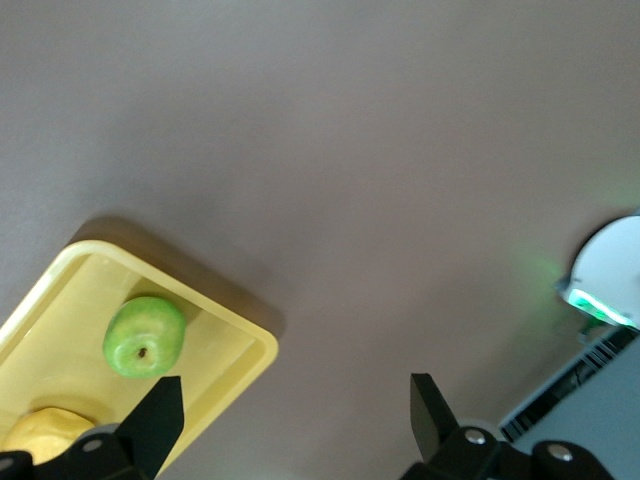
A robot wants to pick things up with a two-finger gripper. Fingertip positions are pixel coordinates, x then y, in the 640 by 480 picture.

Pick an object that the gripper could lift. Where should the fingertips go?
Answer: [[98, 328], [190, 338]]

